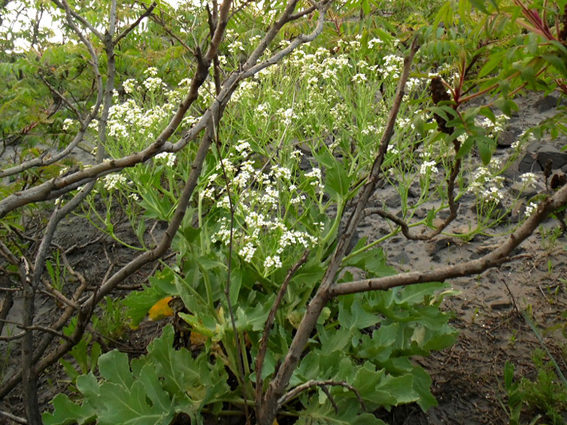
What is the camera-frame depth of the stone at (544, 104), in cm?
432.4
